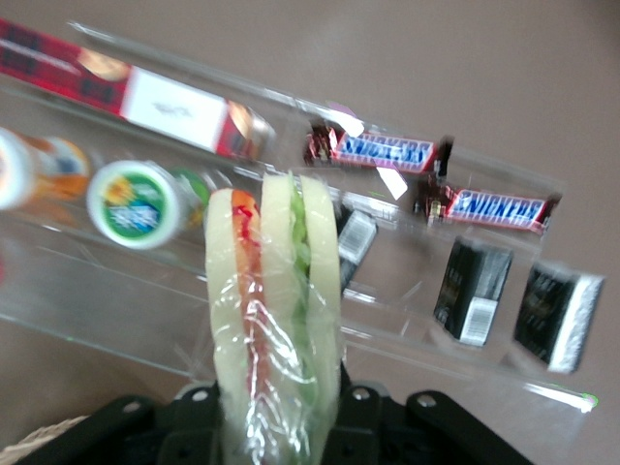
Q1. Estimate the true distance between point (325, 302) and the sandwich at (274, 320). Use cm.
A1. About 1.8 centimeters

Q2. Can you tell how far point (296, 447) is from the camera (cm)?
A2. About 10.5 centimeters

